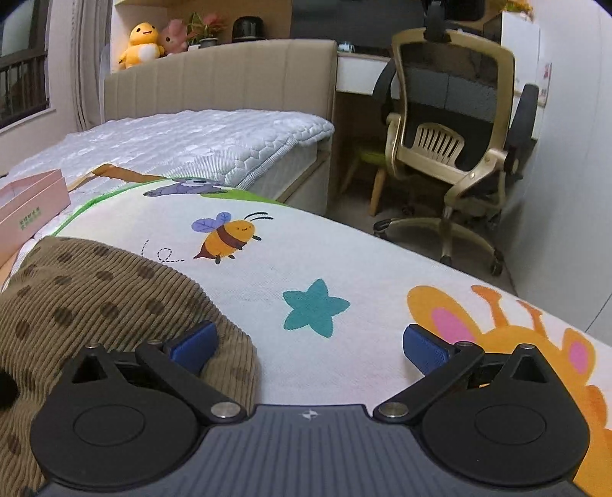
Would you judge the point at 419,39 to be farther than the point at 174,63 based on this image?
No

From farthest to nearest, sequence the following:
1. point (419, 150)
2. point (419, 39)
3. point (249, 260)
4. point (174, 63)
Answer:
point (174, 63), point (419, 150), point (419, 39), point (249, 260)

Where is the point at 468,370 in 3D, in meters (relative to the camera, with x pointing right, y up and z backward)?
(0.046, -0.032, -0.071)

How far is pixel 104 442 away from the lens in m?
0.037

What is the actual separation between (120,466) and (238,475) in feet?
0.074

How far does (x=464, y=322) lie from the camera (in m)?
0.174

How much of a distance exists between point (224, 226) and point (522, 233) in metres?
1.261

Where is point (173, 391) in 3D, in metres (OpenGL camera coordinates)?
(-0.036, -0.034, -0.063)

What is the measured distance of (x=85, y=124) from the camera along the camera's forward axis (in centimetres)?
166.1

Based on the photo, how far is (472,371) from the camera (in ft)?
0.242

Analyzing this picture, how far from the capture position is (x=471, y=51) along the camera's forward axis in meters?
0.562

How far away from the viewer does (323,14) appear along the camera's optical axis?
1.078 metres

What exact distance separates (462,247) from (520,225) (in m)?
0.306

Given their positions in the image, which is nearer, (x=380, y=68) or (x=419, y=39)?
(x=419, y=39)

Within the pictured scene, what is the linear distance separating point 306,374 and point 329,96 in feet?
3.720

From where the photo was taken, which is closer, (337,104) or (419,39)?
(419,39)

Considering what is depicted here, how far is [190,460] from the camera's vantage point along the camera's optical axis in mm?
40

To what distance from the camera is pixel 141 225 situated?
255mm

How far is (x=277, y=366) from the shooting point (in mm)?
153

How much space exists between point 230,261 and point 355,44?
56.15 inches

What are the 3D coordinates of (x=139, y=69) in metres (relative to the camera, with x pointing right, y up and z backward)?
(-0.951, 1.064, -1.105)

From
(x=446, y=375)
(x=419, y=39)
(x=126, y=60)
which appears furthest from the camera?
(x=126, y=60)

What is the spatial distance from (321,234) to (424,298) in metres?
0.106
